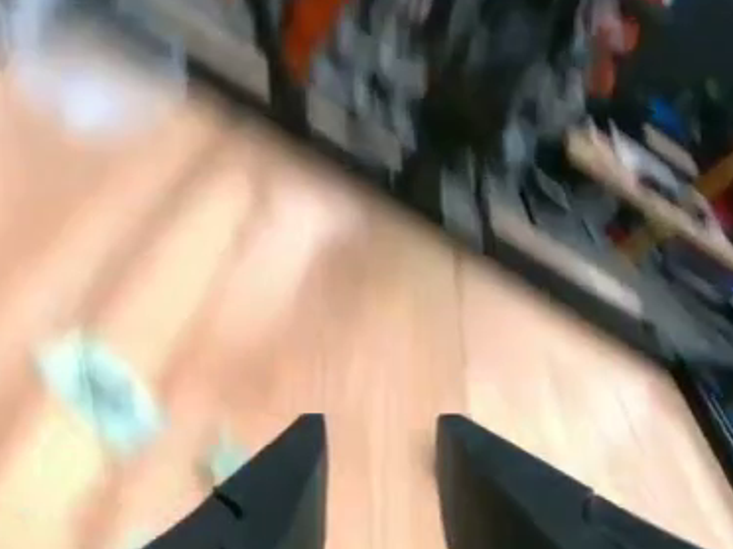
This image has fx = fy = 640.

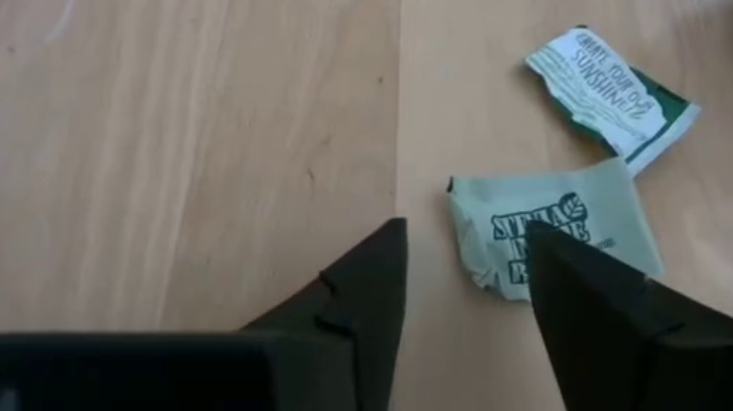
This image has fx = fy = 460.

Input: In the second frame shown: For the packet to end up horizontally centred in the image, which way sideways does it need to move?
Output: Left.
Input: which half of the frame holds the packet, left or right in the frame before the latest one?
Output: Left.
